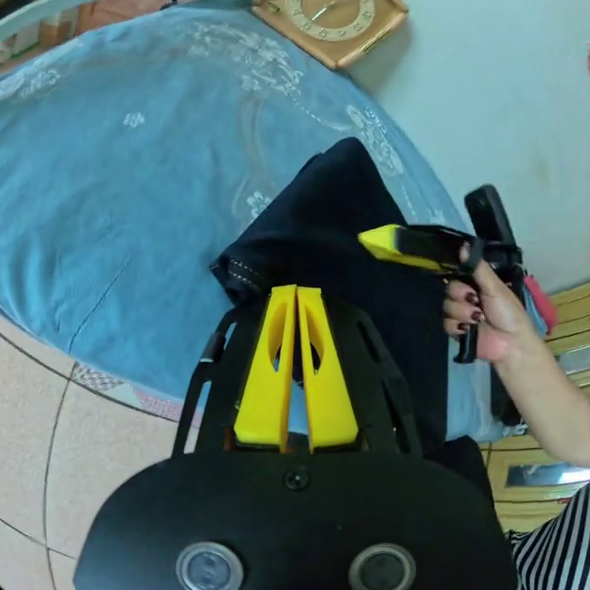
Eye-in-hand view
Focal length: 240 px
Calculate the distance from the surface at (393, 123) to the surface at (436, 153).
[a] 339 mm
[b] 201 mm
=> a
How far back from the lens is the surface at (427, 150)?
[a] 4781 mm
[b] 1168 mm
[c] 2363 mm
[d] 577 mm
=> b
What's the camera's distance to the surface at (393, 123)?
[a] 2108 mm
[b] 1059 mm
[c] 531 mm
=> b
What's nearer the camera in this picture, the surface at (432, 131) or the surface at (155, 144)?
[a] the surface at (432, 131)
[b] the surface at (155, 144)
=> b
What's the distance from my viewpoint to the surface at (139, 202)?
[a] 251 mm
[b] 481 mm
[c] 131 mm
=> a
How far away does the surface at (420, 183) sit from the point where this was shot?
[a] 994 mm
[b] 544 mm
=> a
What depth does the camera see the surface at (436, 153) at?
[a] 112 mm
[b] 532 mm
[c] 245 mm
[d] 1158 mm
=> d
